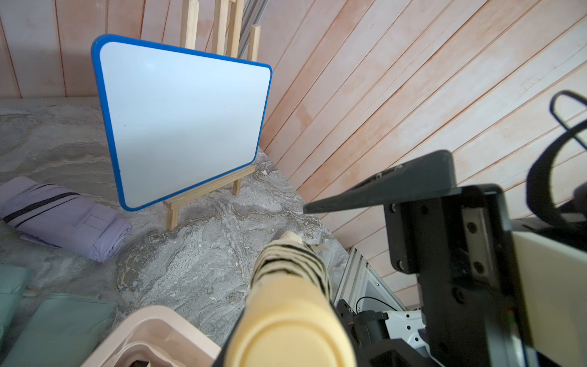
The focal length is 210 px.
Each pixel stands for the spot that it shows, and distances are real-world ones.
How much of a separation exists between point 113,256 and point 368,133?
2.089ft

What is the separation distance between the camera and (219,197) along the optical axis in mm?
510

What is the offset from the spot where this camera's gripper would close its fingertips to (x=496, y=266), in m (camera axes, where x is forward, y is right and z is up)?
(0.006, 0.103, 0.014)

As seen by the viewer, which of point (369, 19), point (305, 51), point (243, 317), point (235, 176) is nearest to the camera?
point (243, 317)

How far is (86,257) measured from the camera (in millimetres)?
294

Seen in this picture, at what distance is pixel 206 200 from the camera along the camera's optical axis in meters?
0.482

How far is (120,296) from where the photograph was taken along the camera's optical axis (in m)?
0.308

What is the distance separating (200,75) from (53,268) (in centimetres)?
32.2

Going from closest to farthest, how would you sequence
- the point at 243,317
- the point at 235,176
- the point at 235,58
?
the point at 243,317 → the point at 235,58 → the point at 235,176

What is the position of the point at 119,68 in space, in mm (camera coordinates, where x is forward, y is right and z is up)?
(214, -176, 116)

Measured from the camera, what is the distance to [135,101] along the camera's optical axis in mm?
240

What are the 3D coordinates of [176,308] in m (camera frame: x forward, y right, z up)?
(0.339, -0.184, -0.186)

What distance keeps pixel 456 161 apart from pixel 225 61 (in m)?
0.593

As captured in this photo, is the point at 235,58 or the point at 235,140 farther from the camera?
the point at 235,140

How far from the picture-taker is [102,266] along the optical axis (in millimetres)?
314

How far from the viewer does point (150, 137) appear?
273 mm

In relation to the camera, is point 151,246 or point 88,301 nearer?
point 88,301

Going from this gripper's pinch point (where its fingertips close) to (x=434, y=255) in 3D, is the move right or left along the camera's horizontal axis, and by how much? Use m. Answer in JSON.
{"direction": "right", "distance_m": 0.089}

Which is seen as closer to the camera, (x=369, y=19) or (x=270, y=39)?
(x=369, y=19)

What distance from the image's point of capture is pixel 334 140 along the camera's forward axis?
2.147 feet

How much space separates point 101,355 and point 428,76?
71.8cm

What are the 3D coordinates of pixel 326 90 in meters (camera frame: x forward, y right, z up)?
(0.613, 0.113, 0.273)

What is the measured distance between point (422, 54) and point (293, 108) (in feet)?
1.181

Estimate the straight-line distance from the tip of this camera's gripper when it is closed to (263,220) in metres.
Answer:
0.463

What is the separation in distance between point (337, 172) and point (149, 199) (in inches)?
20.92

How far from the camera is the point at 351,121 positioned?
61.4 cm

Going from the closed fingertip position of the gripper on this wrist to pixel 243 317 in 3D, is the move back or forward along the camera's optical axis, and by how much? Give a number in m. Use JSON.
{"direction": "back", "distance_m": 0.024}
